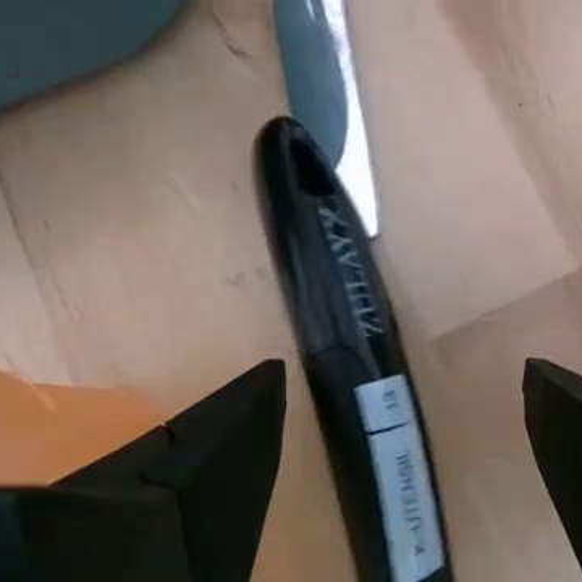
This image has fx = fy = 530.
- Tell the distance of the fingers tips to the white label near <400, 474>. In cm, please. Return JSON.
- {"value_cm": 1.8}
